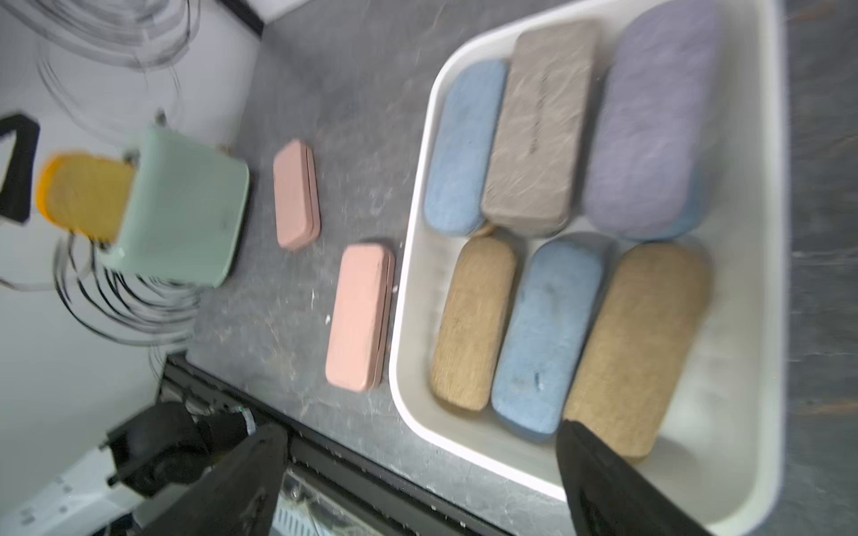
- By how much, and which way, is the white tub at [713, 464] off to the side of the gripper?
- 18.9 cm right.
- How much more forward travel do the fingers need to be level with the white tub?
- About 6.0 cm.
- The white tub relative to the end effector axis, up/down, as seen from the wrist camera?
- 10.6 cm down.
